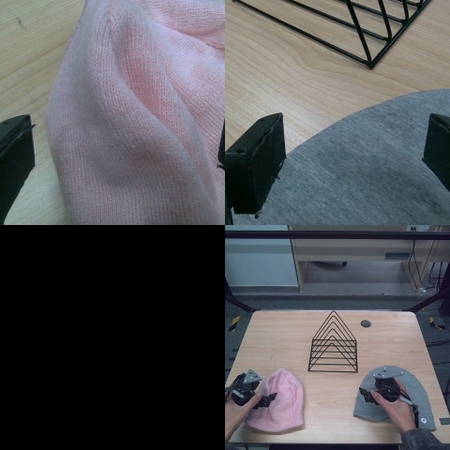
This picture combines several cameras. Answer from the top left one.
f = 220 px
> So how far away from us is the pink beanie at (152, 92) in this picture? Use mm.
115mm
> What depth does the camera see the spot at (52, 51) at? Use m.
0.169m
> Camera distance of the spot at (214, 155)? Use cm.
12.3cm
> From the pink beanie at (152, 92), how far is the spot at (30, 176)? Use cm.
8.9cm
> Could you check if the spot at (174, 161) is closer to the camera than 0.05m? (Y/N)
N
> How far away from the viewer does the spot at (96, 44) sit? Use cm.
10.2cm
